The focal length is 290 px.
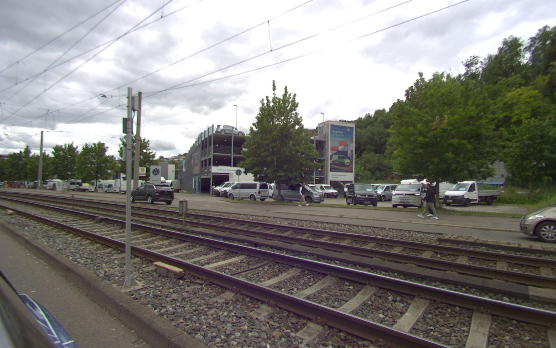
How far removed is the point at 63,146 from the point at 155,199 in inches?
1761

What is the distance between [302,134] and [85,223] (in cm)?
1948

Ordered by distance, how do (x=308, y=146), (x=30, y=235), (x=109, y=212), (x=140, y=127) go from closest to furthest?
(x=30, y=235)
(x=109, y=212)
(x=308, y=146)
(x=140, y=127)

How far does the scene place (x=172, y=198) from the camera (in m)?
20.7

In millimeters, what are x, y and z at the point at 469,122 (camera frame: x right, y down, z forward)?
(10840, -2725, 16002)

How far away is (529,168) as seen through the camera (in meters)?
30.9

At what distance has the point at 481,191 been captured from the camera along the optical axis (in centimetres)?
2718

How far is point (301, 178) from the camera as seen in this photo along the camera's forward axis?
25522 millimetres

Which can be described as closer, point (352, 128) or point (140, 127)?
point (140, 127)

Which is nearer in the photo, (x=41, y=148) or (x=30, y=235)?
(x=30, y=235)

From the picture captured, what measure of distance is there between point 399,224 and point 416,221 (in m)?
1.62

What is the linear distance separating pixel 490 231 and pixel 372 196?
12220 millimetres

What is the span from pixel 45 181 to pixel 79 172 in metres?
22.0

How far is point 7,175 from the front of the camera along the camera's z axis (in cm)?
7231

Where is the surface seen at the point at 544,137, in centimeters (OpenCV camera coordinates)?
(2618, -329, 2797)

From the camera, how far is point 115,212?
1388cm

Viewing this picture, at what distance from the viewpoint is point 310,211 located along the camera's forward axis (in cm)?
1832

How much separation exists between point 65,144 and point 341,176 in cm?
4945

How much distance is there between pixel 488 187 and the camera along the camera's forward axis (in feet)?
109

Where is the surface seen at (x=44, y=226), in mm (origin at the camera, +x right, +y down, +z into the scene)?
(-7411, 1693, 9350)

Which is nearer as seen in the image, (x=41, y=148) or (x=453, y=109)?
(x=453, y=109)

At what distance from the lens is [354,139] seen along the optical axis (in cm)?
4635

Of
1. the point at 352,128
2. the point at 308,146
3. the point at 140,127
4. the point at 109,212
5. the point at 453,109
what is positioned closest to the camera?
the point at 109,212
